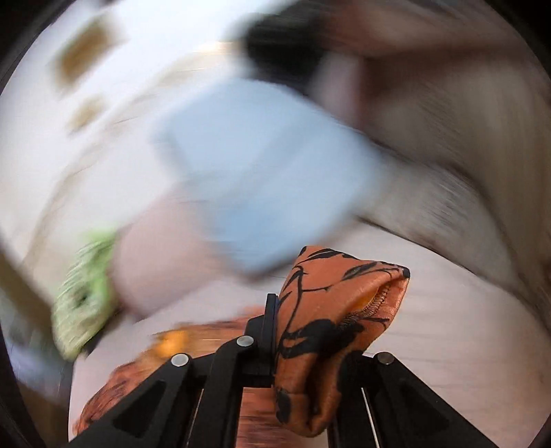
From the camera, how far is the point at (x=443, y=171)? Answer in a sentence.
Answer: Along the camera's viewing axis, the point at (x=443, y=171) is 281 mm out.
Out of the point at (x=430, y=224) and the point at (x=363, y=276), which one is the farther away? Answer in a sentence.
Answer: Between the point at (x=430, y=224) and the point at (x=363, y=276), the more distant from the lens is the point at (x=430, y=224).
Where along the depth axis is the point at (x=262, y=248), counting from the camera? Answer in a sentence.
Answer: The camera is separated from the point at (x=262, y=248) by 398 mm.
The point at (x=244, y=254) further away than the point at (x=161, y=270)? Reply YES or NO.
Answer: NO
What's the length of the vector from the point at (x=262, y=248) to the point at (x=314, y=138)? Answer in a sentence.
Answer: From the point at (x=262, y=248) to the point at (x=314, y=138) it is 244 mm.
